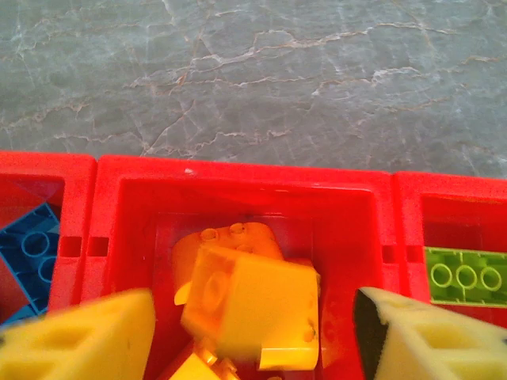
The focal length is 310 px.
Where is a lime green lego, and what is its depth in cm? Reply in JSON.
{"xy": [463, 277], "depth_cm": 18.5}
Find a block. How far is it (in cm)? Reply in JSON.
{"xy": [242, 316], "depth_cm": 13.9}
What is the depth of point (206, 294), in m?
0.145
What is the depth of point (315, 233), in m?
0.193
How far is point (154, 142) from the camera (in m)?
0.202
